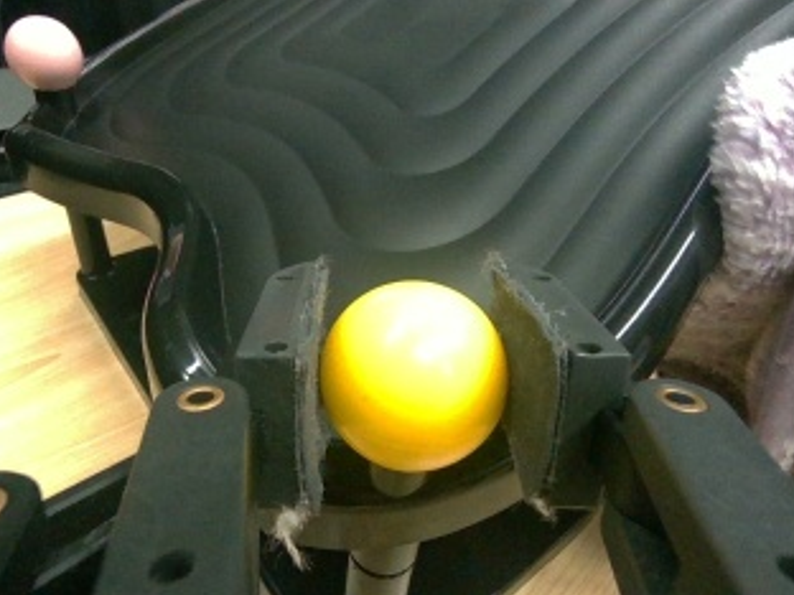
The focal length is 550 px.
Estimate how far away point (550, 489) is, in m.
0.07
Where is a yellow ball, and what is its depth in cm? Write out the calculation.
Position in the image: (413, 354)
Endpoints: (371, 291), (456, 459)
Size in pixels = √((456 - 371)² + (459 - 291)²) = 188 px
True size ≈ 2.9 cm
Depth = focal length · true size / size in pixels = 550 · 2.9 / 188 = 8.5 cm
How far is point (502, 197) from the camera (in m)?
0.16
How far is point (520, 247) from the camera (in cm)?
15.3
